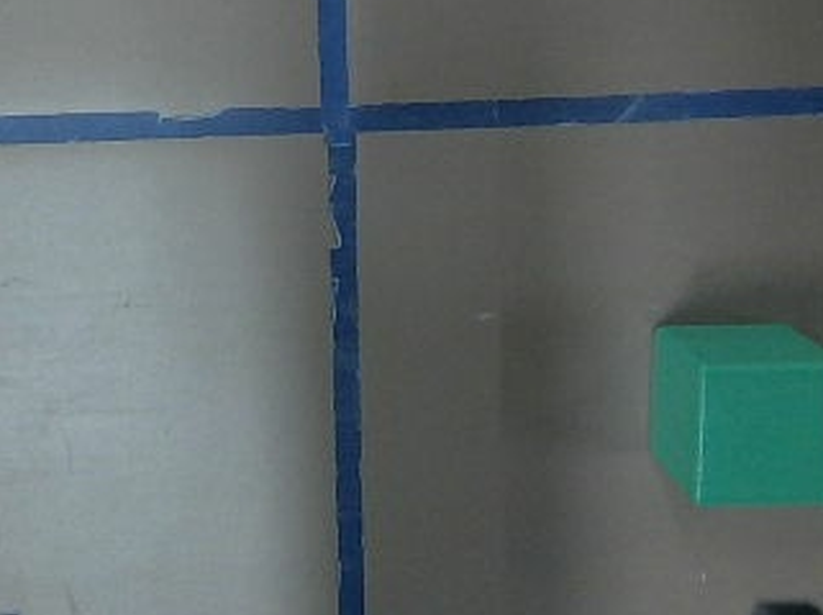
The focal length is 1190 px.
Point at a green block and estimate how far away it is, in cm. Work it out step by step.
Location: (749, 398)
Edges: (749, 326), (749, 506)
Size in the image = 506 − 326 = 180 px
Physical size ≈ 6.3 cm
Distance = focal length × physical size / size in the image = 1190 × 6.3 / 180 = 41.6 cm
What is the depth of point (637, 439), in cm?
44.3
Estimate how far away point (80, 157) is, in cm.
42.3
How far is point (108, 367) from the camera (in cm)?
43.7
